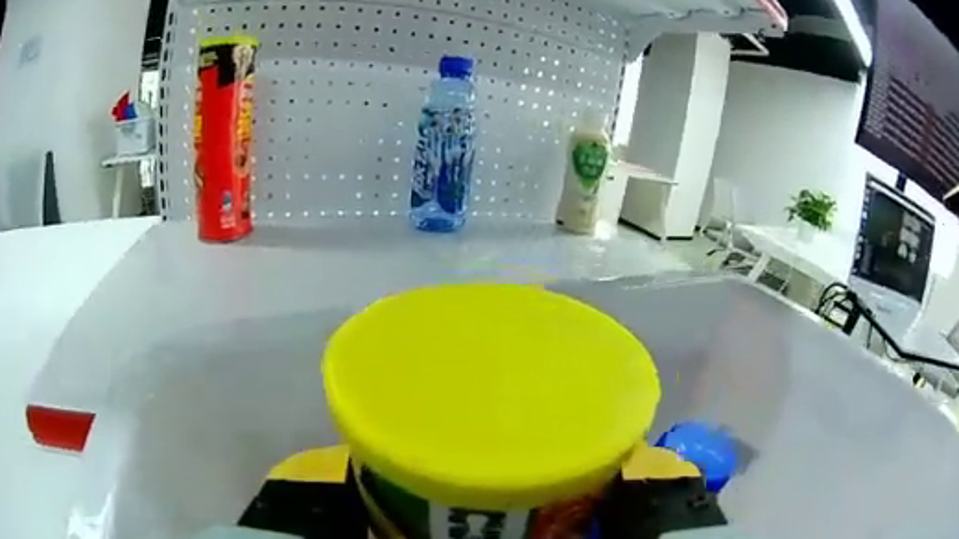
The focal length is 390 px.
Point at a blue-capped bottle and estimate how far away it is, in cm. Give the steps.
Pixel: (443, 161)
Endpoints: (416, 140), (475, 148)
Size in the image = sqrt((475 - 416)^2 + (148 - 140)^2) = 60 px
Real size: about 6.8 cm
Depth = focal length * real size / size in the image = 390 * 6.8 / 60 = 44.2 cm
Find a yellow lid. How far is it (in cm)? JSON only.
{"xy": [497, 397], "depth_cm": 6.8}
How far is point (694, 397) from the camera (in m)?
0.29
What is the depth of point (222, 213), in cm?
33.2
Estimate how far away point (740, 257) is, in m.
2.18
